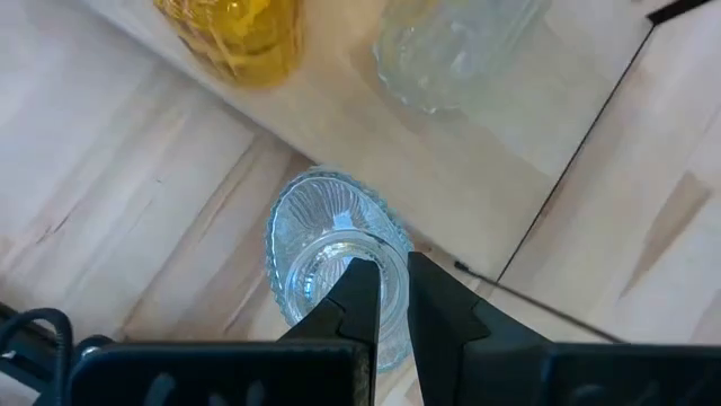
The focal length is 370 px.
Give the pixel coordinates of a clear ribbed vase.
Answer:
[327,254]

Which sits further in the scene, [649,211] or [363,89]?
[649,211]

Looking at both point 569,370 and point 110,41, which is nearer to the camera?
point 569,370

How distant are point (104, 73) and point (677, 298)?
0.450 metres

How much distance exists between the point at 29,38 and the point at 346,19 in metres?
0.193

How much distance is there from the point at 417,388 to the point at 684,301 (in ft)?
0.756

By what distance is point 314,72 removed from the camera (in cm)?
20.1

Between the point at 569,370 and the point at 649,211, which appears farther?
the point at 649,211

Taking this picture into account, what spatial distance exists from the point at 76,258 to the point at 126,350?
249 millimetres

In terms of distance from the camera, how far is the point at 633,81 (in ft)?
0.925

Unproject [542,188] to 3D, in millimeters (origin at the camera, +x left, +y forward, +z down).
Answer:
(-110, 223, -11)

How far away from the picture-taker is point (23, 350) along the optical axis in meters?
0.210

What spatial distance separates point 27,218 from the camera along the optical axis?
0.728ft

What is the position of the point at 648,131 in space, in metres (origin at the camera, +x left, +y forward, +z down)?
(-0.225, 0.285, -0.059)

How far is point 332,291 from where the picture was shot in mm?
77

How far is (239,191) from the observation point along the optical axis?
240 mm

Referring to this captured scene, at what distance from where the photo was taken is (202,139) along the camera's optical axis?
23.6cm

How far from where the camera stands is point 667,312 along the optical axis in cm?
29.1
